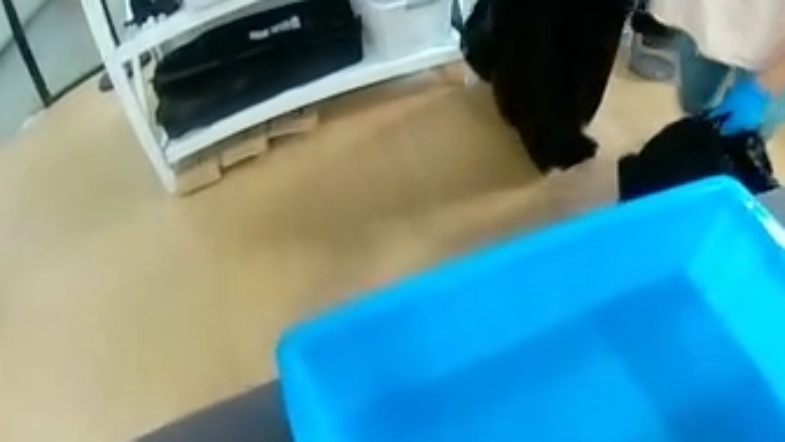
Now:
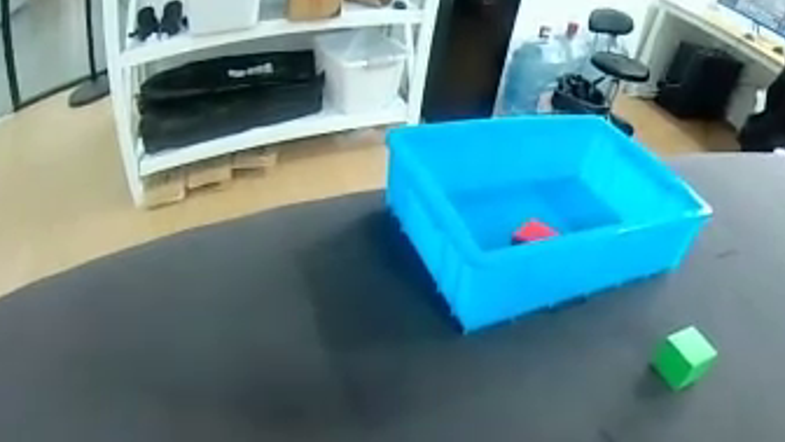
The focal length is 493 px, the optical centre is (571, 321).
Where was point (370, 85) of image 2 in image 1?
[415, 24]
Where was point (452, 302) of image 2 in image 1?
out of view
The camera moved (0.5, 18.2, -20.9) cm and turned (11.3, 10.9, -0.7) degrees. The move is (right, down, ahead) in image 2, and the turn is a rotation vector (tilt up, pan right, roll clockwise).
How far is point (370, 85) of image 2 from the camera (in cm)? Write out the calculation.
Same point in image 1: (415, 24)
Lens distortion: too large to triangulate
Depth by eye ≈ 152.5 cm
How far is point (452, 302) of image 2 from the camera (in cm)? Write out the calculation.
Same point in image 1: out of view, so can't triangulate
Depth by eye ≈ 33.0 cm
